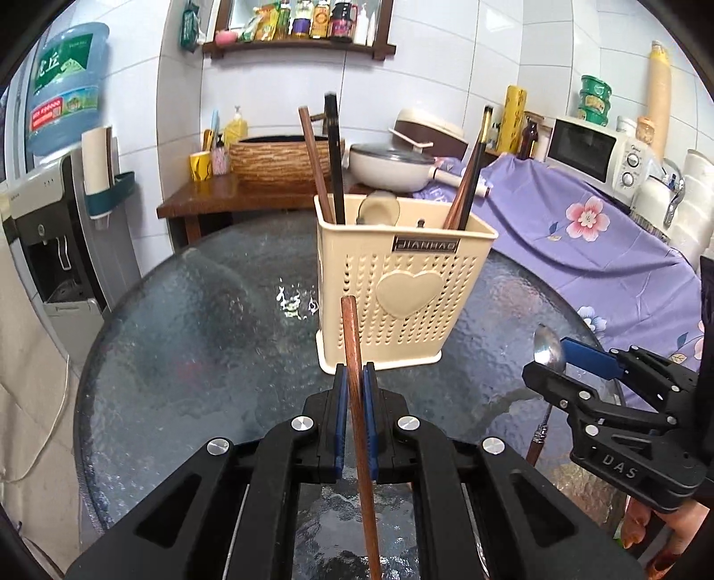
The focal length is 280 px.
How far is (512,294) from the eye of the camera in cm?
42.3

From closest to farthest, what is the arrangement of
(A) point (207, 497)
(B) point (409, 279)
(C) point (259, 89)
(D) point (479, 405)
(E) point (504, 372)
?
(A) point (207, 497), (B) point (409, 279), (D) point (479, 405), (E) point (504, 372), (C) point (259, 89)

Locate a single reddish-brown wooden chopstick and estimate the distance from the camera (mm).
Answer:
(353, 339), 122 mm

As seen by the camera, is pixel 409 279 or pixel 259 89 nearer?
pixel 409 279

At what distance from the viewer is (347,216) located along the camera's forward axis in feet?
0.757

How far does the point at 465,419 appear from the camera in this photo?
0.234 m

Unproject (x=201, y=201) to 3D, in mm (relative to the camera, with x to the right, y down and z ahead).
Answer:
(-436, -276, 644)

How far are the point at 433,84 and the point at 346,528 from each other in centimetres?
140.6

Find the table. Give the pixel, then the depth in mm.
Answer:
(188, 348), 262 mm

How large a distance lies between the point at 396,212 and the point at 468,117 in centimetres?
123.4

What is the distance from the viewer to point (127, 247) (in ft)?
2.207

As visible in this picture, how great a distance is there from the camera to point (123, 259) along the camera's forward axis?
2.137 ft

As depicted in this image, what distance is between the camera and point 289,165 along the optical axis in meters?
0.678

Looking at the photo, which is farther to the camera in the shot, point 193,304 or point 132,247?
point 132,247

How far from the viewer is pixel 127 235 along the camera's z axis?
667 mm

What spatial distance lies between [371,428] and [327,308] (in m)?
0.140

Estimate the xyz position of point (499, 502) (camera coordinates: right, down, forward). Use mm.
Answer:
(32, 45, 43)

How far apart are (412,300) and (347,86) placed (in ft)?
3.604

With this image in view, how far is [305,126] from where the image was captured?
0.613 feet
